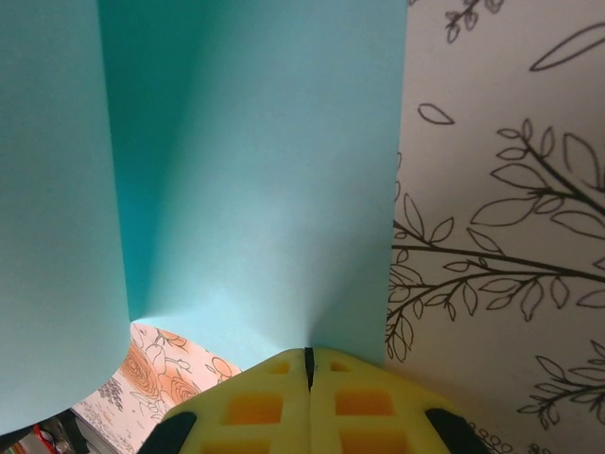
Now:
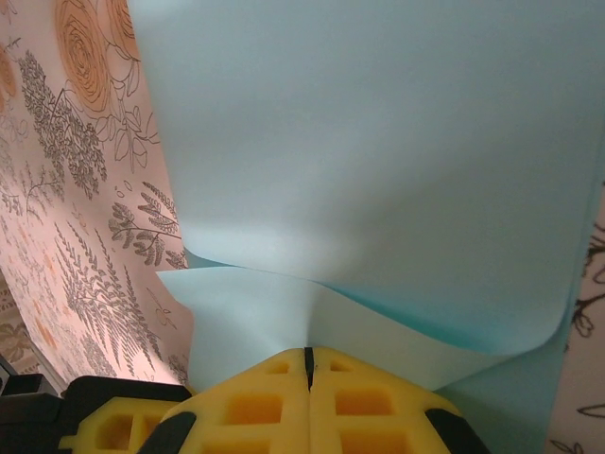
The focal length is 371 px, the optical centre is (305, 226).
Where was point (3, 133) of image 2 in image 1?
out of view
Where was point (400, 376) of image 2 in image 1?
moved
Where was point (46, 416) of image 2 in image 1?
out of view
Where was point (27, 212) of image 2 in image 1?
out of view
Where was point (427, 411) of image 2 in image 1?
on the gripper
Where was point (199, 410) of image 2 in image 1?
on the gripper
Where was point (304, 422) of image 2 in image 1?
on the gripper
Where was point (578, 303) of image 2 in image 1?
on the gripper
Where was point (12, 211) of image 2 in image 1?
out of view
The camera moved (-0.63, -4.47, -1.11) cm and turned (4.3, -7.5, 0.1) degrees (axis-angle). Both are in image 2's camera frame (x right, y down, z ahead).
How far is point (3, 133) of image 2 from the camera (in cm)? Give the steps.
Same point in image 1: out of view, so can't triangulate
Depth ~ 24.0 cm
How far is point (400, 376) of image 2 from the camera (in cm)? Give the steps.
Same point in image 1: it moved, so can't triangulate
Depth ~ 7.5 cm
